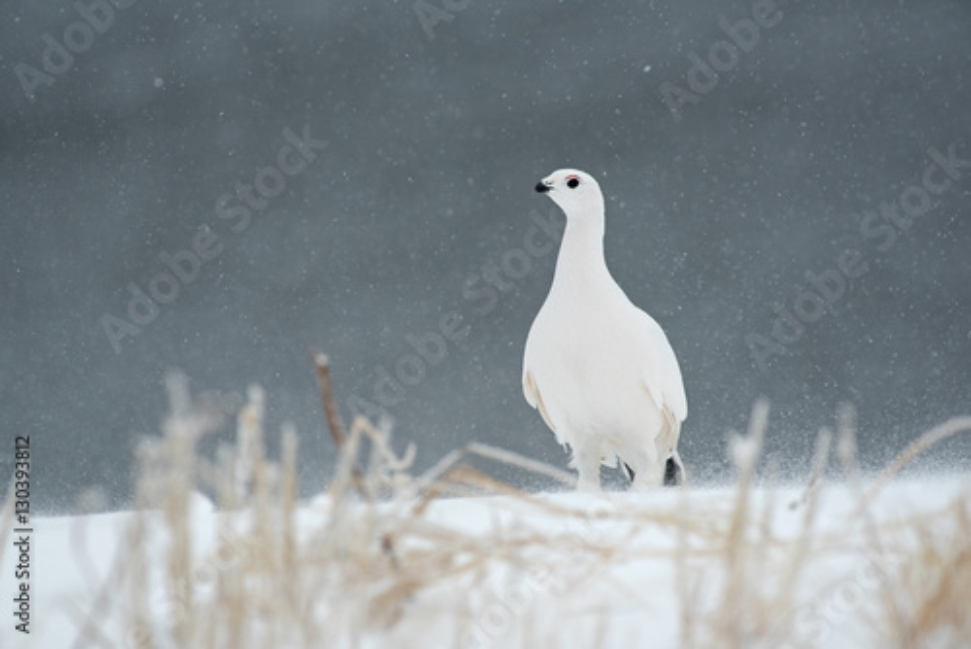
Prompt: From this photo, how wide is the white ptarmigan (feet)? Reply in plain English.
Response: Side to side, the width of the white ptarmigan is about 0.5 ft.

